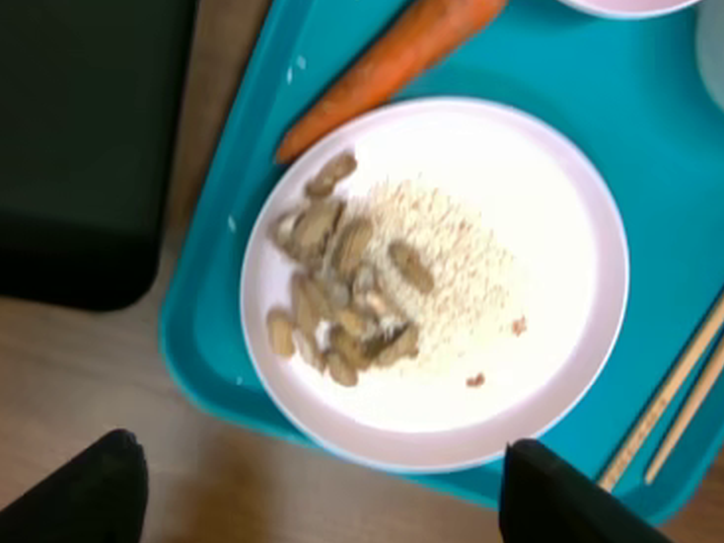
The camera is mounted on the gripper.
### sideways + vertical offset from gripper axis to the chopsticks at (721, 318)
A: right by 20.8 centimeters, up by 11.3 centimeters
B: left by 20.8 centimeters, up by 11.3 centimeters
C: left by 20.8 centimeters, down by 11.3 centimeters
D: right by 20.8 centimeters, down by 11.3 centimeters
D

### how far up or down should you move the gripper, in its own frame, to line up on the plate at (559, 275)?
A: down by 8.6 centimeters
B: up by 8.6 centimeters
A

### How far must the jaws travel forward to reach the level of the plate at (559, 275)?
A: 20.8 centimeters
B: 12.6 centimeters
A

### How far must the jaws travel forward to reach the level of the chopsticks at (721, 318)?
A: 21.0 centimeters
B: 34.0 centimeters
A

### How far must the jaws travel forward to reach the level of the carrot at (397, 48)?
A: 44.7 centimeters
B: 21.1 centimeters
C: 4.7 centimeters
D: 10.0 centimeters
B

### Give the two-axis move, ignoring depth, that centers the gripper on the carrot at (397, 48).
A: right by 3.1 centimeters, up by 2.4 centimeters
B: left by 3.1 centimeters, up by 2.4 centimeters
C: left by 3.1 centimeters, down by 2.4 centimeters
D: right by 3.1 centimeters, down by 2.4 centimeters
A

